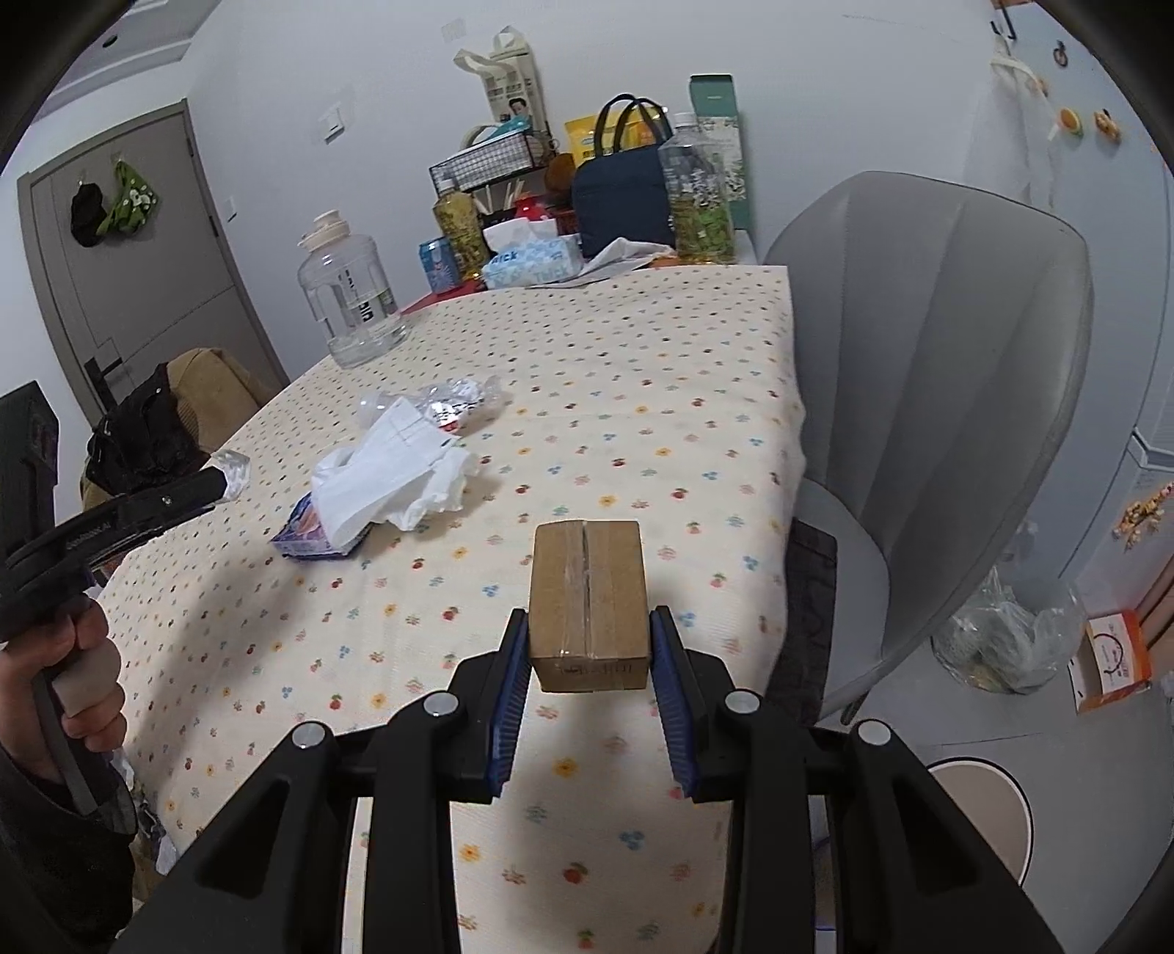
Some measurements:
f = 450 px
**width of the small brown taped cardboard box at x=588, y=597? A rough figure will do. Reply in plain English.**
The small brown taped cardboard box at x=588, y=597 measures 3 cm across.

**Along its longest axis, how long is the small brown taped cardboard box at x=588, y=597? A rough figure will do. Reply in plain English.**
In the real world, the longest dimension of the small brown taped cardboard box at x=588, y=597 is about 5 cm.

